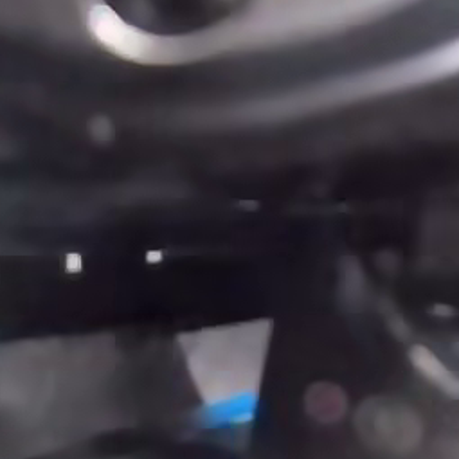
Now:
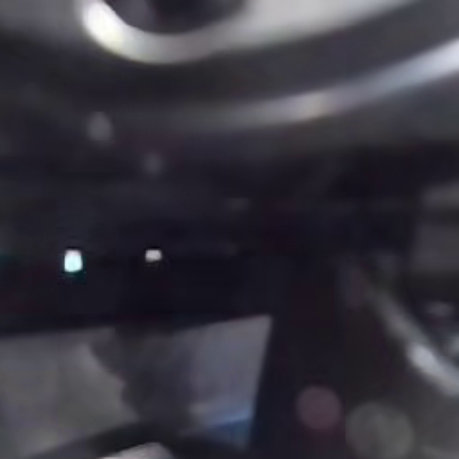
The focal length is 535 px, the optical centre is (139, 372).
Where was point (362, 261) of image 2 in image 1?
on the gripper
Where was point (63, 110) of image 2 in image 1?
on the gripper
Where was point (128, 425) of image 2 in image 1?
moved
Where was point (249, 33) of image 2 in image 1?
moved
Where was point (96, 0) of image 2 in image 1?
moved
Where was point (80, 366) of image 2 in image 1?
moved
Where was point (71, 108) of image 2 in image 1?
on the gripper
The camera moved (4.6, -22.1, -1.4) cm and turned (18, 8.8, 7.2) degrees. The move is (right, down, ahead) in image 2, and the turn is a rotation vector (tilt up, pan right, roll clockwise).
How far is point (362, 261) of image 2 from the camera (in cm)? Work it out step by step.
Same point in image 1: it moves with the camera, so can't triangulate
Depth by eye ≈ 5.1 cm
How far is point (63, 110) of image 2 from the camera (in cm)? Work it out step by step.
Same point in image 1: it moves with the camera, so can't triangulate
Depth by eye ≈ 4.6 cm
